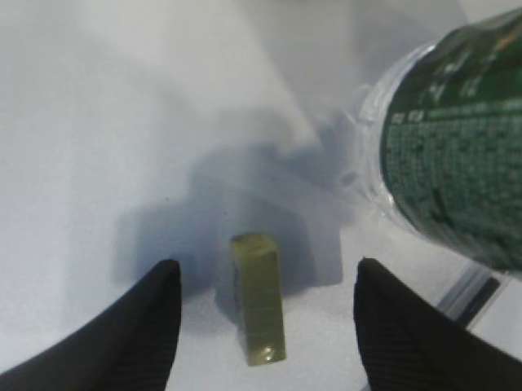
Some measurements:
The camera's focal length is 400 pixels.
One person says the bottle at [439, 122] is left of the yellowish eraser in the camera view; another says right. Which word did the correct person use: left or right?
Right
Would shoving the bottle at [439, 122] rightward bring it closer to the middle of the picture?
No
